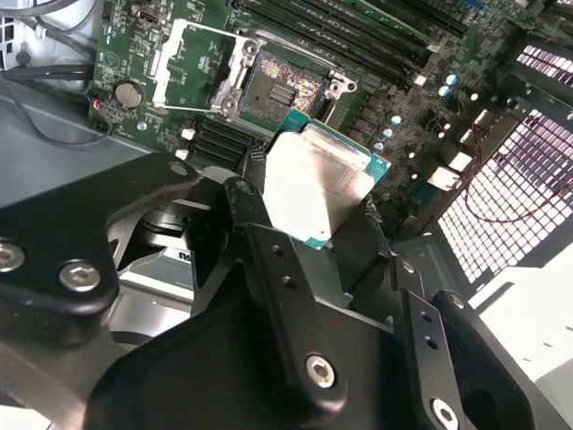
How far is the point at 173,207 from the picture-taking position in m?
0.100

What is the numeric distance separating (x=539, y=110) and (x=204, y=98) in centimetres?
24.7

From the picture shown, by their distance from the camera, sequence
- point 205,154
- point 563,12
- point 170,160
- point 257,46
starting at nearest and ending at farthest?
1. point 170,160
2. point 563,12
3. point 257,46
4. point 205,154

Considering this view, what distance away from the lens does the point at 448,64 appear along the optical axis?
0.909 feet

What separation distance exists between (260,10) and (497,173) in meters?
0.210

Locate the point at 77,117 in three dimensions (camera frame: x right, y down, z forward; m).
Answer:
(-0.178, -0.083, 0.307)

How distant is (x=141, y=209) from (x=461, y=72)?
281mm

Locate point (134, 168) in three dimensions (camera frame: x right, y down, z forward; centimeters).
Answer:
(-3.9, -1.2, 9.2)

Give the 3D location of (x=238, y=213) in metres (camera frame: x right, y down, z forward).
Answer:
(-0.013, 0.000, 0.099)

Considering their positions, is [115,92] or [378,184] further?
[378,184]

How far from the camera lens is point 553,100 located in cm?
23.7

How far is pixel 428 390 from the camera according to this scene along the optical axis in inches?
2.75

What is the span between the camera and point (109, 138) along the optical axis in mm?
308

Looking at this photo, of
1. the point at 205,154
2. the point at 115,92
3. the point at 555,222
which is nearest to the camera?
the point at 555,222

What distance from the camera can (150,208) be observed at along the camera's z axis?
0.293 ft

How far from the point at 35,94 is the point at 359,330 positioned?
0.344 m

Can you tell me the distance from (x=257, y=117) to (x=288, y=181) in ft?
0.576

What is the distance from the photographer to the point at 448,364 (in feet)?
0.262

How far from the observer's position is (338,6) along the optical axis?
25.3 centimetres

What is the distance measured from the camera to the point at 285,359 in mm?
62

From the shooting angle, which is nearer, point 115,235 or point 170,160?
point 115,235

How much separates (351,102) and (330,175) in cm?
17.4

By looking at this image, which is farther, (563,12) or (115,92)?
(115,92)
